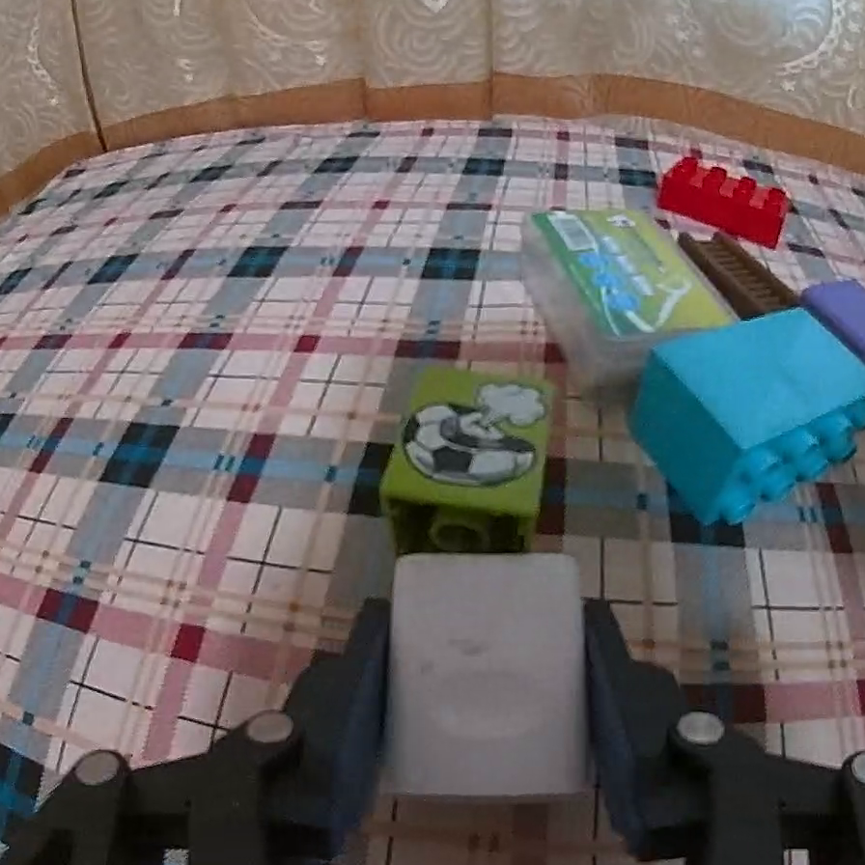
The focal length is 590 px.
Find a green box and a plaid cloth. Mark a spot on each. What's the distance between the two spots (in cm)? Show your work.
Green box: at (461, 486), depth: about 11.4 cm
Plaid cloth: at (86, 512), depth: about 14.5 cm
Difference in the image plane: about 11.3 cm
Depth difference = 14.5 - 11.4 = 3.1 cm
Straight-line distance = sqrt(difference in the image plane^2 + depth difference^2) = sqrt(11.3^2 + 3.1^2) = 11.7 cm
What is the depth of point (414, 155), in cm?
29.8
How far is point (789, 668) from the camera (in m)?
0.121
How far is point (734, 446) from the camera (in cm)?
12.5
